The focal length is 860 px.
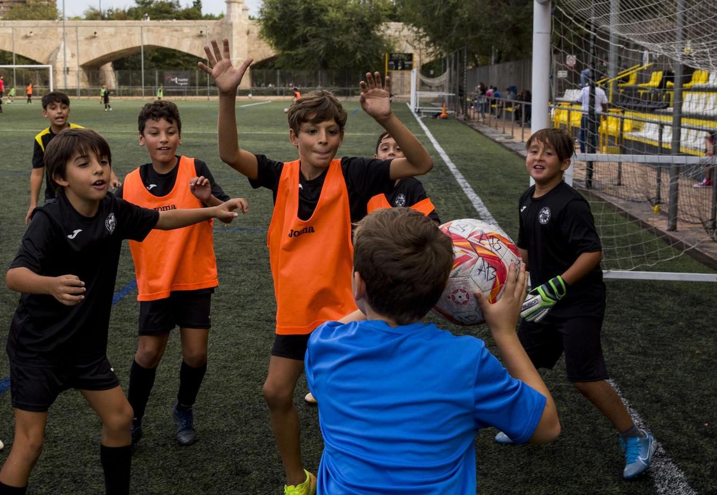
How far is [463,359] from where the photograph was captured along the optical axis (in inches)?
72.9

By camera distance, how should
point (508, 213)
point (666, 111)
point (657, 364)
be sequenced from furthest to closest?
1. point (666, 111)
2. point (508, 213)
3. point (657, 364)

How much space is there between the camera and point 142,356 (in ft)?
13.8

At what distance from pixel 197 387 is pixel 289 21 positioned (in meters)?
60.1

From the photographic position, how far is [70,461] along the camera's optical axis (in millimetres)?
4100

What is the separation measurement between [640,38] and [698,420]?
5.65 meters

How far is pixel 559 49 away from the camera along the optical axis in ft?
35.4

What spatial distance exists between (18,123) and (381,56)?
121ft

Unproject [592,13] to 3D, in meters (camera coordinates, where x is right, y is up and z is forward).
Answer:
(2.35, 2.36, 8.69)

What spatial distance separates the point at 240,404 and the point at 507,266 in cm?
259

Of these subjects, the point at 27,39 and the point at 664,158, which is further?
the point at 27,39

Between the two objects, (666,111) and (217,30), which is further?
(217,30)

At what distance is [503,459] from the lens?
4.24 meters

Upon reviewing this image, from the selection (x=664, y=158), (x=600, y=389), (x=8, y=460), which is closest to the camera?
(x=8, y=460)

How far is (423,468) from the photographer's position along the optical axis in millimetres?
1815

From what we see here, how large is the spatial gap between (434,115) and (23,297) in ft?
114

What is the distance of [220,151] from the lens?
3.25 metres

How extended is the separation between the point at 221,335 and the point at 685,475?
10.8 ft

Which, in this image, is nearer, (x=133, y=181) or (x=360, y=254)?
(x=360, y=254)

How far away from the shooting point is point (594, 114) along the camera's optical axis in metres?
12.2

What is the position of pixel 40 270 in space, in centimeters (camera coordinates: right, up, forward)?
(-114, -8, 307)

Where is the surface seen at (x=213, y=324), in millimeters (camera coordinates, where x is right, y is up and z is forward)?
(-1078, -575, 6394)

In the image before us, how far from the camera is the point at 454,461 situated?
6.10 ft
